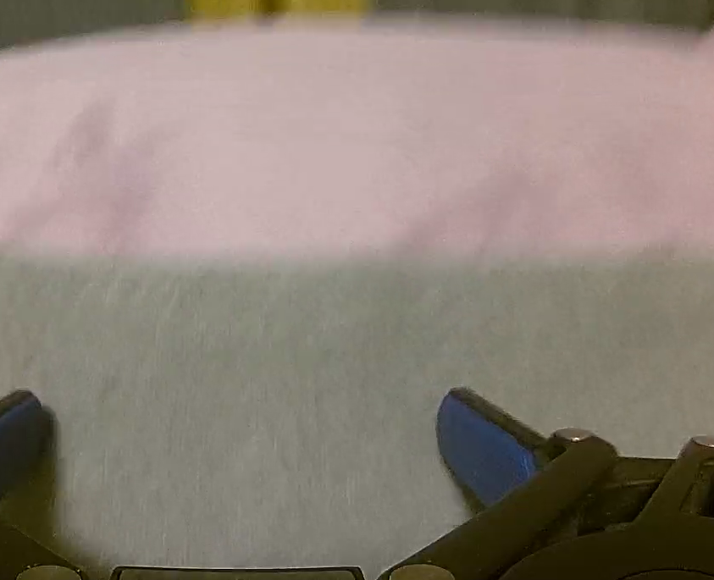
<question>Out of the spot at [227, 179] and the spot at [525, 467], which one is the farther away?</question>
<answer>the spot at [227, 179]</answer>
<question>depth from camera for the spot at [648, 76]</question>
<answer>34 centimetres</answer>
<question>Quick check: how far is the spot at [525, 467] from the spot at [648, 76]?</question>
<answer>32 centimetres</answer>
<question>Would the spot at [476, 146] be more than 49 centimetres from the camera in this shot? True or false?</question>
<answer>false</answer>
<question>At what distance from the camera does the spot at [452, 480] appear?</question>
<answer>14 centimetres</answer>
<question>the depth at the spot at [397, 180]?</question>
<answer>24 centimetres</answer>
<question>The spot at [227, 179] and the spot at [397, 180]: distance?</question>
<answer>7 centimetres</answer>
